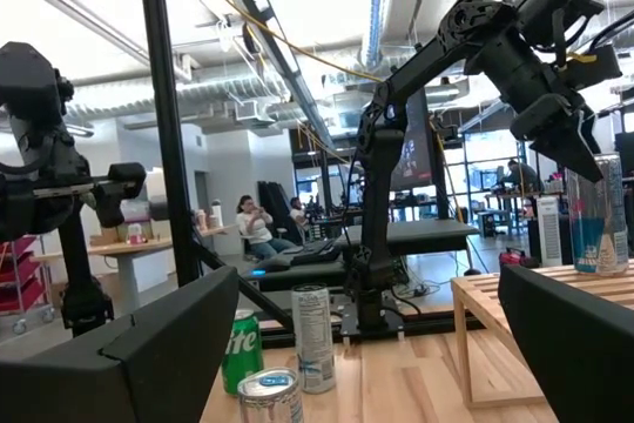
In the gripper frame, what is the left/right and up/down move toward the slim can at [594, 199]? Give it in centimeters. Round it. Right by 27 centimeters / down by 8 centimeters
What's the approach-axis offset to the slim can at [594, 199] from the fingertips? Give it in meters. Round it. 0.31 meters
